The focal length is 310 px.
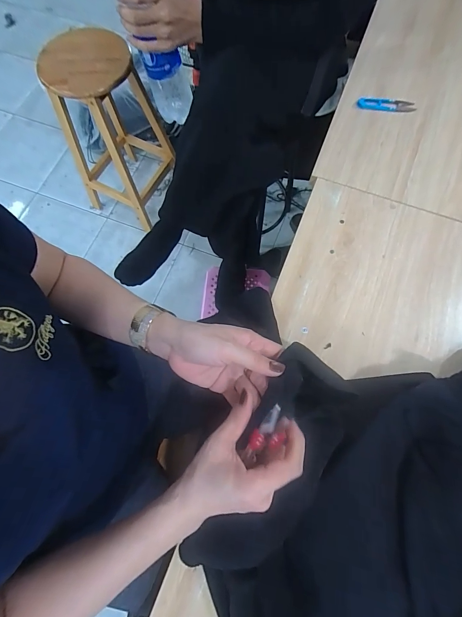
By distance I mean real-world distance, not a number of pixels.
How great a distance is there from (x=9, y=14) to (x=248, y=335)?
8.203ft

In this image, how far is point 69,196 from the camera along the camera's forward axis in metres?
1.46

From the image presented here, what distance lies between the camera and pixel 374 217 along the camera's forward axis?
1.871ft

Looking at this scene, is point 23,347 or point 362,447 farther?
point 362,447

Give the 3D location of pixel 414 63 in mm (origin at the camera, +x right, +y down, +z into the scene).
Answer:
(392, -525, 659)

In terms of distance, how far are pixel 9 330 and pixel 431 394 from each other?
45.2 centimetres

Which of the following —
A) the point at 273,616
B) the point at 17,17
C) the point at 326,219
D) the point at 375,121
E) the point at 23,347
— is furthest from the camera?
the point at 17,17

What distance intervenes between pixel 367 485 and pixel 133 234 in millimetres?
1354

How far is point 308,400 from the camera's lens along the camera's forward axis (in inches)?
15.30

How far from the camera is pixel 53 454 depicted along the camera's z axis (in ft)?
0.85

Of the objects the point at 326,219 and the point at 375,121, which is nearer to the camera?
the point at 326,219

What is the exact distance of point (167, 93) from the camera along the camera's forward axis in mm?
736

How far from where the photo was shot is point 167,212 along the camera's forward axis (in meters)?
0.79

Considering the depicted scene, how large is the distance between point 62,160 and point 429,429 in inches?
69.16

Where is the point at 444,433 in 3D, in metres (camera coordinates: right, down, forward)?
(0.246, 0.143, 0.355)

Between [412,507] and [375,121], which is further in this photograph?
[375,121]

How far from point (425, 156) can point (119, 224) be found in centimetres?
123.3

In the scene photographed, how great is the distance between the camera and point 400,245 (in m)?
0.55

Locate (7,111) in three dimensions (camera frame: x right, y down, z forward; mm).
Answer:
(-1157, -1023, 1597)

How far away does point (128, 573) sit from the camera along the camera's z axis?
0.29m

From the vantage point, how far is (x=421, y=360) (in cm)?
49.2

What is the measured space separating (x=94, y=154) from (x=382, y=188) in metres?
1.40

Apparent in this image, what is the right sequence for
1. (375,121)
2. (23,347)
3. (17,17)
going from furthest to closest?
(17,17) → (375,121) → (23,347)
